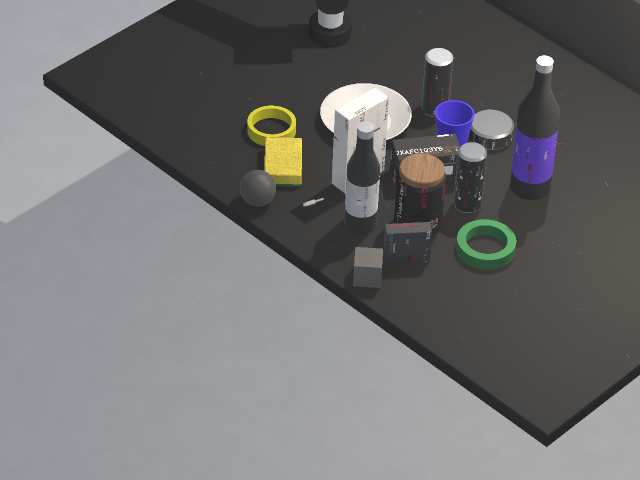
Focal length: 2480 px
Q: Can you estimate how wide the bottle at (362, 183) actually is?
A: 0.06 metres.
Q: Quick check: how far is the cup at (454, 119) from the bottle at (362, 183)?
A: 0.34 metres.
